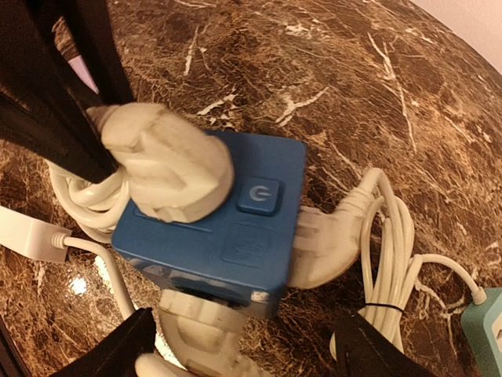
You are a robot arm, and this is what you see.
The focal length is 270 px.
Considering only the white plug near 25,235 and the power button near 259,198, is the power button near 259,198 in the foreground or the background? the foreground
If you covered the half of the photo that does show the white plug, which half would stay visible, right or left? right
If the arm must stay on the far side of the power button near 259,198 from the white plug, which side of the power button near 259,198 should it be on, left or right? right
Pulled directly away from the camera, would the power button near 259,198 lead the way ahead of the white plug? no
